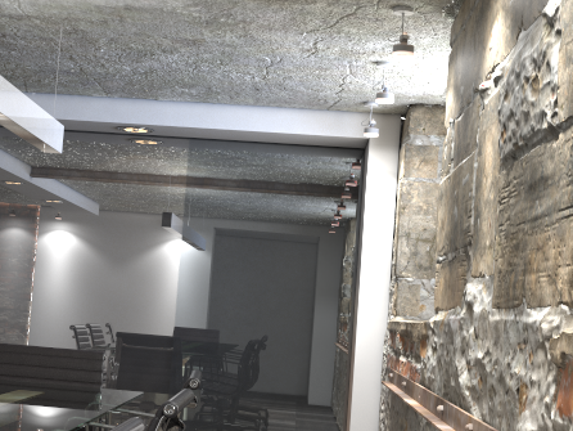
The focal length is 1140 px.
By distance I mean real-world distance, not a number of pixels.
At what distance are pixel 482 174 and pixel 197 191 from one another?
3.48 meters

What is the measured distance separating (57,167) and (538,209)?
4.55 m

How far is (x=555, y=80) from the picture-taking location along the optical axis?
2.21m

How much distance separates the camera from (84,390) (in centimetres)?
427

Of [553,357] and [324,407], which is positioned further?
[324,407]

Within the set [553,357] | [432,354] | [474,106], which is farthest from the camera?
[432,354]

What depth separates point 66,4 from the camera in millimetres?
4231

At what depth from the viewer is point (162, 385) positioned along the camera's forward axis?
639 cm

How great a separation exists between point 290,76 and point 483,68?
214 centimetres

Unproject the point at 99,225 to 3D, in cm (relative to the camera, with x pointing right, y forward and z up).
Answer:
(-107, 648, -6)

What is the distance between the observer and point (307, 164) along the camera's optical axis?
6.47m

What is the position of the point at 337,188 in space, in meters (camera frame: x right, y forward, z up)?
(0.28, 6.45, 0.15)

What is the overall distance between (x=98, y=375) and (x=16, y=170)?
2133 millimetres

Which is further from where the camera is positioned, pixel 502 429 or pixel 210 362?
pixel 210 362

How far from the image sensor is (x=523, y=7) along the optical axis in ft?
8.84

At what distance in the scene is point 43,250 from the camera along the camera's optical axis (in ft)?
21.2

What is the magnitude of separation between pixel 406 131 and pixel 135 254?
1.72 metres

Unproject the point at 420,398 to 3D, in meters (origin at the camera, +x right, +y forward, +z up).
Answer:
(0.45, 3.93, -0.62)

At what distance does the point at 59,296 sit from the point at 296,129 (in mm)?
1669

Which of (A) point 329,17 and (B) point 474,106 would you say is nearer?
(B) point 474,106

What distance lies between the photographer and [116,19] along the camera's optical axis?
4428mm

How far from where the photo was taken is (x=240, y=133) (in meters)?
6.19

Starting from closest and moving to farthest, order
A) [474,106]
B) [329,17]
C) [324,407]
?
[474,106] → [329,17] → [324,407]
